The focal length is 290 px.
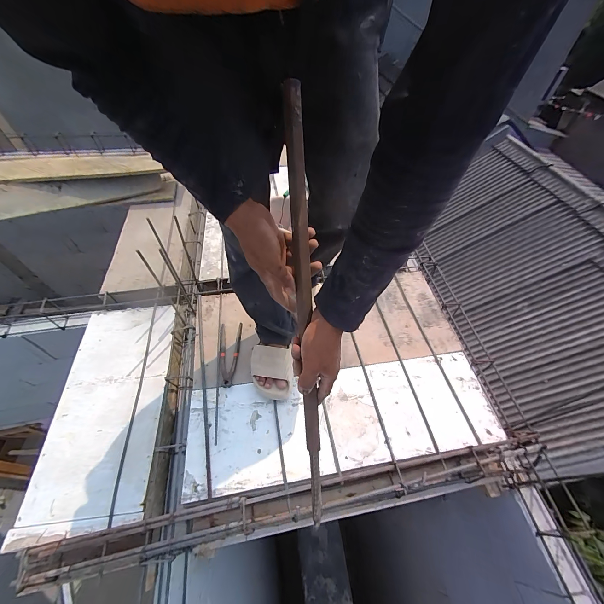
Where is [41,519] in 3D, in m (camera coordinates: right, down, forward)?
(-0.608, 0.508, 0.666)

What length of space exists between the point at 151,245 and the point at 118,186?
459mm

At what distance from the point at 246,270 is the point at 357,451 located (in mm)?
552

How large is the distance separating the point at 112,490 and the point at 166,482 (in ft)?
0.425

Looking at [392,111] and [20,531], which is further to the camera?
[20,531]

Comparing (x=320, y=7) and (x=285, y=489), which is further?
(x=285, y=489)

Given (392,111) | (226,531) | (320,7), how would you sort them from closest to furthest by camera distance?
(392,111) < (320,7) < (226,531)

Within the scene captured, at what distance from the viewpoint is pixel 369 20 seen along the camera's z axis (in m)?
0.417

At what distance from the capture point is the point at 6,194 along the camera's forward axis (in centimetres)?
122.7

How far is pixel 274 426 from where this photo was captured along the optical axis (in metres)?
0.784

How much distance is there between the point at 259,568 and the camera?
6.978 ft

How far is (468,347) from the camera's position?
3.079ft

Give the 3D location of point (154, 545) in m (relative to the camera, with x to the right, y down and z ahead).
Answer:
(-0.322, 0.532, 0.625)

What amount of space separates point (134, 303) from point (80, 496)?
58.8 cm

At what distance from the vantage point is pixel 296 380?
855mm

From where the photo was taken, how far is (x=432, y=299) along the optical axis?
105.0 cm

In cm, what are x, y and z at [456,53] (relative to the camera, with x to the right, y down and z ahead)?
(12.0, -19.3, 22.2)

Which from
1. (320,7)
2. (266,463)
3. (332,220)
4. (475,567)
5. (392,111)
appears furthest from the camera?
(475,567)

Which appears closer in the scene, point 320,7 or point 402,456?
point 320,7

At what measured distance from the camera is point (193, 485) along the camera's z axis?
2.294ft

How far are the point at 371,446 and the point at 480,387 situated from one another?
384 mm

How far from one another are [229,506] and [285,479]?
0.456 feet

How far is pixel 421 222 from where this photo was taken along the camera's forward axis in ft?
1.029
